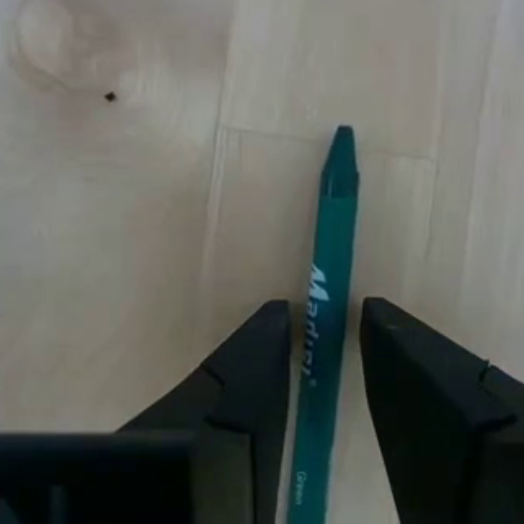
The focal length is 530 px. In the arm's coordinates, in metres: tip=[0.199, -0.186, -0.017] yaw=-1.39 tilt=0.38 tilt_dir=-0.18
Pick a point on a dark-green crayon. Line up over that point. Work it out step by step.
Dark-green crayon: at (325, 247)
Where the gripper would land: (319, 328)
Error right in the picture ≈ -0.001 m
Error up in the picture ≈ 0.017 m
Picture right, in the arm's axes = (cos(yaw), sin(yaw)) = (cos(-1.39), sin(-1.39)) = (0.180, -0.984)
Picture up, in the arm's axes = (-sin(yaw), cos(yaw)) = (0.984, 0.180)
Move = error right × picture right + error up × picture up = -0.001 × (0.180, -0.984) + 0.017 × (0.984, 0.180) = (0.017, 0.004) m
Goal = tip + move = (0.199, -0.186) + (0.017, 0.004) = (0.216, -0.182) m
Length of the move = √(0.017² + 0.004²) = 0.017 m
Lined up to begin with (within 0.02 m)? 0.017 < 0.02, so yes
